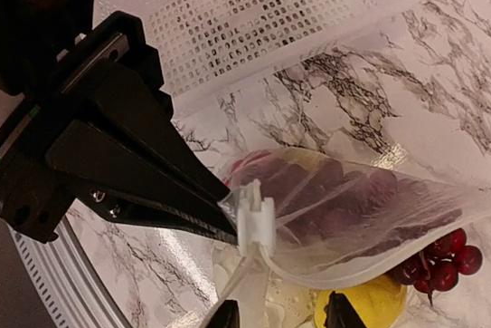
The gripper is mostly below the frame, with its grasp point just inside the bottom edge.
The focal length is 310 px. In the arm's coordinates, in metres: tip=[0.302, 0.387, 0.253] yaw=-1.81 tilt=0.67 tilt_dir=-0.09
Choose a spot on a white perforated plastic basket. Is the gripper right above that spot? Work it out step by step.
White perforated plastic basket: pixel (233, 11)
Spot straight below the gripper: (304, 246)
Gap right in the image ≈ -0.083 m
Gap up in the image ≈ 0.303 m
Image right, in the arm's axes = (cos(yaw), sin(yaw)) = (cos(-1.81), sin(-1.81)) = (-0.237, -0.972)
Image up, in the arm's axes = (-sin(yaw), cos(yaw)) = (0.972, -0.237)
Move = gap right × image right + gap up × image up = -0.083 × (-0.237, -0.972) + 0.303 × (0.972, -0.237) = (0.314, 0.009) m
Target = tip + move = (0.302, 0.387) + (0.314, 0.009) = (0.616, 0.396) m
Distance to move = √(0.314² + 0.009²) = 0.314 m
Lined up (within 0.02 m)? 0.314 ≥ 0.02, so no
